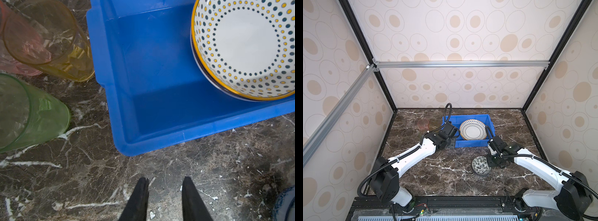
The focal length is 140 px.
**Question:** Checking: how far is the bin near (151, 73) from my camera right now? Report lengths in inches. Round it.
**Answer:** 10 in

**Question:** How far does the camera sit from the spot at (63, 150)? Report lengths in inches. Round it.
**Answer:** 10 in

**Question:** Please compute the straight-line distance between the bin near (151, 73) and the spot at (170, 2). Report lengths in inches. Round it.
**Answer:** 5 in

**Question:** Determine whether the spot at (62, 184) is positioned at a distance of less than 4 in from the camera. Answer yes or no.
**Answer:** No

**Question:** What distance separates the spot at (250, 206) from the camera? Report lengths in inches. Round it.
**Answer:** 9 in

